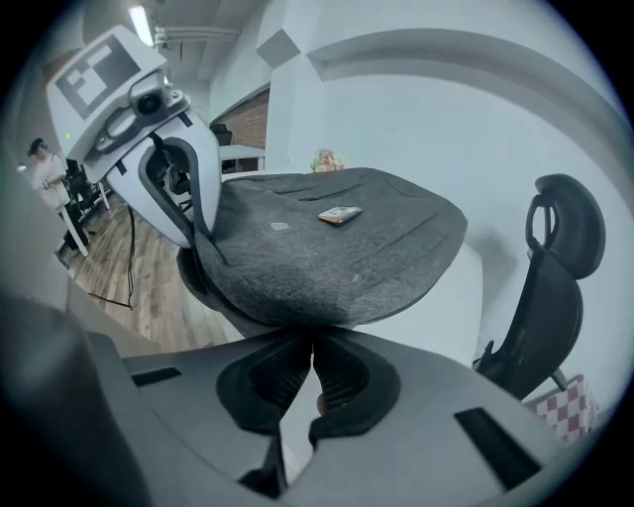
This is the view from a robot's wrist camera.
Distance, the spot at (331, 121) to the spot at (186, 233)?
A. 41.3 in
B. 19.8 in
C. 9.5 in
D. 86.2 in
A
distance from camera to the spot at (336, 144)?
A. 31.5 in
B. 14.7 in
A
Need depth of the spot at (333, 113) from the camera.
A. 13.4 in
B. 28.3 in
B
how far is the spot at (386, 130) from the spot at (336, 144) in real life
A. 62.5 in
B. 28.6 in
C. 13.1 in
D. 136.6 in
C
Please tell me the depth of the spot at (382, 167) as seen from the camera.
A. 13.0 in
B. 25.8 in
B
